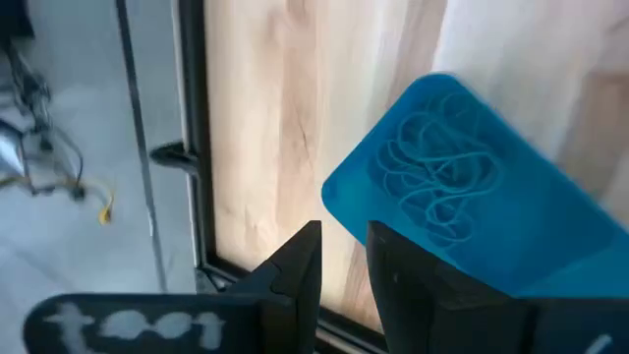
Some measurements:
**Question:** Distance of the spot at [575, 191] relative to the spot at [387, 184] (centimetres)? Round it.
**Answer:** 13 cm.

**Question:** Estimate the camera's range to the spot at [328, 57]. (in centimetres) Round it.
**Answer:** 27 cm.

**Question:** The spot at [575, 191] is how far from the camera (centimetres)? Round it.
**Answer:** 22 cm.

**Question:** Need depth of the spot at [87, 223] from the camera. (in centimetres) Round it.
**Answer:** 259 cm.

